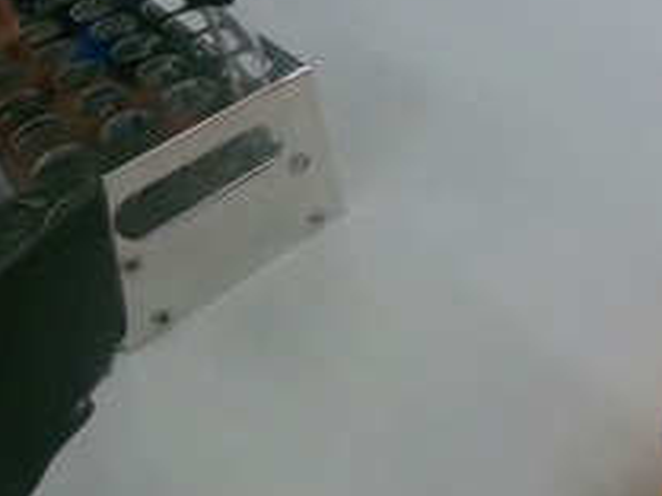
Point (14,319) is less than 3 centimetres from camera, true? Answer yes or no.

No

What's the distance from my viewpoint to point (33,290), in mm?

72

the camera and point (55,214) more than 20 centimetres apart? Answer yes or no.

No

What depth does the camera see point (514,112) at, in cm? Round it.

32

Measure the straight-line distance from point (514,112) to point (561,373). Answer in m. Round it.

0.14

